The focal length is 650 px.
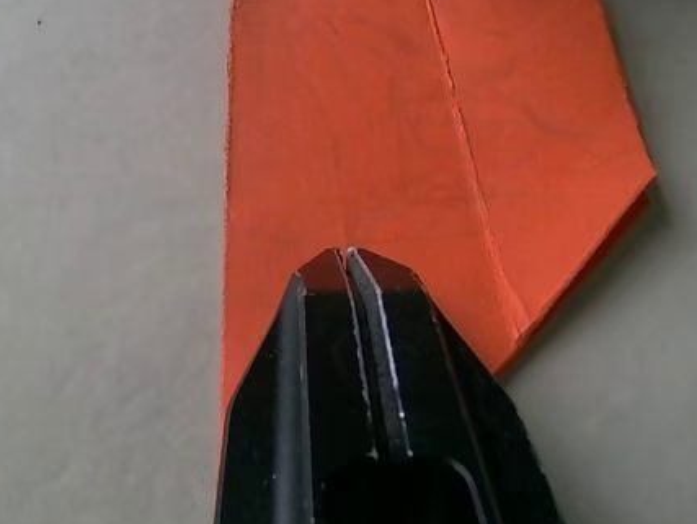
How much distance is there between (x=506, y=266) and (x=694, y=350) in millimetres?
30

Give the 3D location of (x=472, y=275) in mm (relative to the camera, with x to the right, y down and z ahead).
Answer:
(20, 2, 106)

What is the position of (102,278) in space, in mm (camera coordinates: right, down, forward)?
(-40, 3, 102)

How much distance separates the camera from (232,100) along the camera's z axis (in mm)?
120

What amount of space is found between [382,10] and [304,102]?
0.096ft

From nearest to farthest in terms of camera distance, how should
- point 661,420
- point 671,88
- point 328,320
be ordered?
point 328,320 → point 661,420 → point 671,88

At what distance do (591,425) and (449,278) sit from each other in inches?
1.16

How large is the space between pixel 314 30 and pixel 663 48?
7.1 cm

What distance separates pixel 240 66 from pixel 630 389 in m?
0.088

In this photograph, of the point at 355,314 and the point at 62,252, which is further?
the point at 62,252

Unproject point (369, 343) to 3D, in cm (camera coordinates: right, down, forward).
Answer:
(0.2, 0.9, 7.0)

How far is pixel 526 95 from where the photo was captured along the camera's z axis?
12.3cm

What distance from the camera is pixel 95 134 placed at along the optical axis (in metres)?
0.116

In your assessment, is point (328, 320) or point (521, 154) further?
point (521, 154)

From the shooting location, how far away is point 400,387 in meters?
0.064

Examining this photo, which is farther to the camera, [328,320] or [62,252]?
[62,252]

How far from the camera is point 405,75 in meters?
0.124

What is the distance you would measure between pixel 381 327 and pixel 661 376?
2.11 inches

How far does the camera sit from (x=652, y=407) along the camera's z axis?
0.098m

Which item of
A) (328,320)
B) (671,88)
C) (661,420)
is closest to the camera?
(328,320)

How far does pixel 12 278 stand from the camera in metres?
0.102

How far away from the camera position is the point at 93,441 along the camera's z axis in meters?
0.090

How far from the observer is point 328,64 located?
0.124 meters
